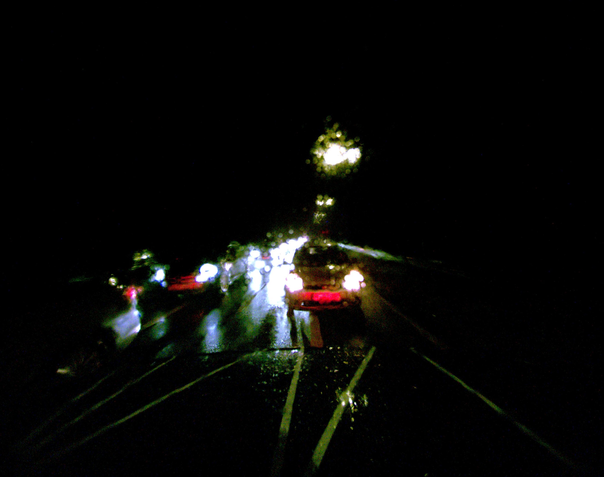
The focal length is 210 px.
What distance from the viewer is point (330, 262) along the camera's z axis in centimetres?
611

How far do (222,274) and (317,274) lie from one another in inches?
131

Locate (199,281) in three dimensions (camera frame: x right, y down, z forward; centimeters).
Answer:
(-279, 110, 572)

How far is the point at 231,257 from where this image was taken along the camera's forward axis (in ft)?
26.5

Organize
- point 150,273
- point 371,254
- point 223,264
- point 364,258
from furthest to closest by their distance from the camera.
point 364,258, point 371,254, point 223,264, point 150,273

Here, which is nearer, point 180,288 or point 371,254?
point 180,288

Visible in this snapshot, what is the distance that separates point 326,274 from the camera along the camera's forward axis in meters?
4.54

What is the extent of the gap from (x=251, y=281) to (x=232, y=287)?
1.22 metres

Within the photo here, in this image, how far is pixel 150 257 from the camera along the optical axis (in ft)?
18.2

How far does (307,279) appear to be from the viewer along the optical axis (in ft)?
14.2

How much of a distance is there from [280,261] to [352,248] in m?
6.62

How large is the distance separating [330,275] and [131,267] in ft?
20.7

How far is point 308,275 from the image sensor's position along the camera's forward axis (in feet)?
14.9

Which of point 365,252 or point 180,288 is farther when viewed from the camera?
point 365,252

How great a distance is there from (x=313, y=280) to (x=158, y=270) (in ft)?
13.4

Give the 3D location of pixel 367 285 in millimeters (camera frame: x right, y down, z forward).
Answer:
(2199, 1528, 7211)

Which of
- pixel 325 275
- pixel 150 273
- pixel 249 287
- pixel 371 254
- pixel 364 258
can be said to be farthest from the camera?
pixel 364 258

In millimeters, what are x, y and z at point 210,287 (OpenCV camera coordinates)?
(-2537, 1286, 5809)

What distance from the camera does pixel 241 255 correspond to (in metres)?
8.81

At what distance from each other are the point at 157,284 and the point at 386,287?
6.71m

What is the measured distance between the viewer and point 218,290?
6.03 metres

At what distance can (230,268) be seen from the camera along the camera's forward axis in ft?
23.0

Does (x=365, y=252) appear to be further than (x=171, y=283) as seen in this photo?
Yes
